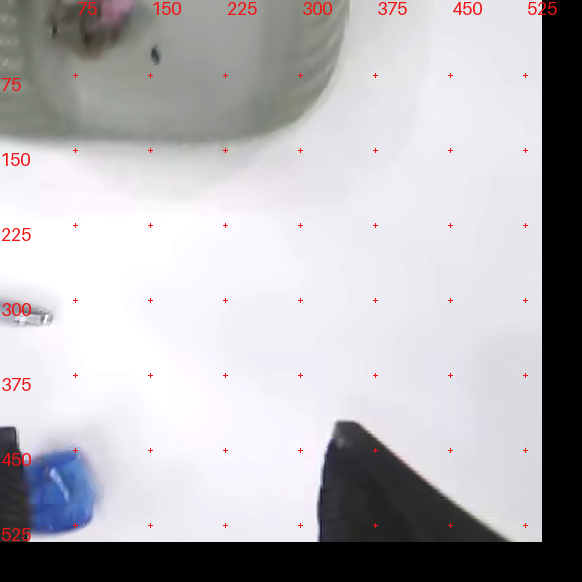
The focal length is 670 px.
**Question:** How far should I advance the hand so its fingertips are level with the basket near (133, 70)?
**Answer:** 0.235 m

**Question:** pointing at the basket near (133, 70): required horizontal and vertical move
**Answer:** 0.012 m left / 0.042 m up

